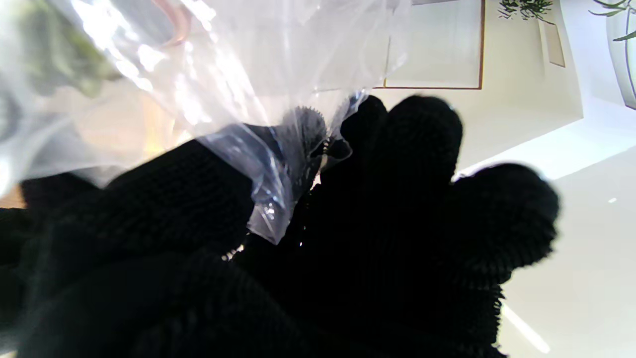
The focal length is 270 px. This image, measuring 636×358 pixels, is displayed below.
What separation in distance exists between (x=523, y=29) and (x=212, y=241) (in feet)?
1.487

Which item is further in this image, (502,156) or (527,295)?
(502,156)

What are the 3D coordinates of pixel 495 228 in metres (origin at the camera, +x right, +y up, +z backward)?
(0.039, -0.009, -0.056)

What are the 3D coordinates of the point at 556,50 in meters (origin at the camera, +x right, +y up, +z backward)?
(0.302, 0.165, -0.327)

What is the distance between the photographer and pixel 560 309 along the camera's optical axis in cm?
26.9

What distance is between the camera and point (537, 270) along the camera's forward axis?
281 mm

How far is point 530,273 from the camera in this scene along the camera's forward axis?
11.12 inches

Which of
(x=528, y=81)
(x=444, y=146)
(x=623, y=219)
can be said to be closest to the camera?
(x=444, y=146)

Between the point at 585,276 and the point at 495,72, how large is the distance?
0.246 m

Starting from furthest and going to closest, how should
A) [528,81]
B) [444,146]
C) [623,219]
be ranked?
[528,81], [623,219], [444,146]

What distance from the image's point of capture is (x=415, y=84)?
363 mm

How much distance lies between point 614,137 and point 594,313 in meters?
0.188

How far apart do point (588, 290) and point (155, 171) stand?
390mm

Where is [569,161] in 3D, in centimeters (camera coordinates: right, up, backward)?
(28.4, 2.6, -29.4)

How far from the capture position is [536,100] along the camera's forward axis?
1.034ft

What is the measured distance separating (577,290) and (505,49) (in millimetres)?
285

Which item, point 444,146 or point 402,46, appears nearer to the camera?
point 444,146

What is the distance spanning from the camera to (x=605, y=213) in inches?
10.91

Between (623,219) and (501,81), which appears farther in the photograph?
(501,81)

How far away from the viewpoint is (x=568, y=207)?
0.939 feet

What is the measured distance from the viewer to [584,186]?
0.286 meters

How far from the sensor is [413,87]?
364 millimetres

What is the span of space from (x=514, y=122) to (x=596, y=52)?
0.149m
